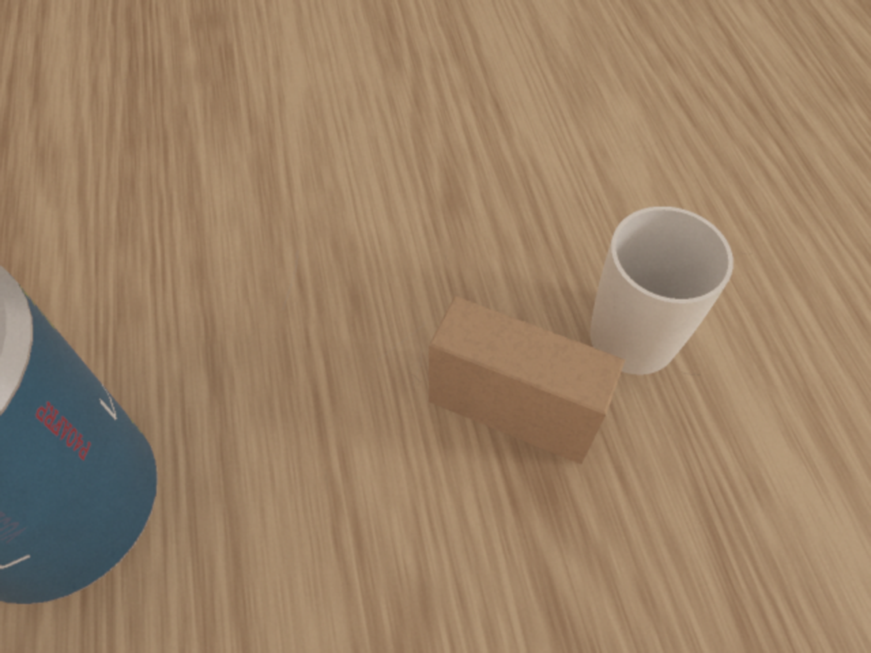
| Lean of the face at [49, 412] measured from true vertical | 0° |
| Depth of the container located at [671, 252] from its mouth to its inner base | 5.2 cm |
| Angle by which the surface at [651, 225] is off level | 89° |
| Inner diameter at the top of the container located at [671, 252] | 3.9 cm |
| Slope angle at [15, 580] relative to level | 90° |
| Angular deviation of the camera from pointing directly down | 31° |
